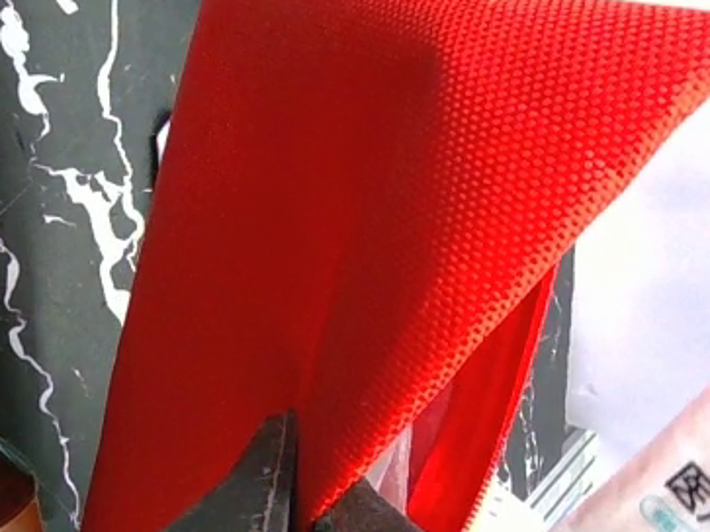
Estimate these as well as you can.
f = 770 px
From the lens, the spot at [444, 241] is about nine centimetres away.
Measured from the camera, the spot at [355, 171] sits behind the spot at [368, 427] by two centimetres.
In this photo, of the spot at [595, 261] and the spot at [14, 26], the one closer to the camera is the spot at [14, 26].
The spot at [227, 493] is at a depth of ten centimetres.
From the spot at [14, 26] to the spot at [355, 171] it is fourteen centimetres.
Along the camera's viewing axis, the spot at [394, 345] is nine centimetres out.
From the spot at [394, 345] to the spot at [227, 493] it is three centimetres.
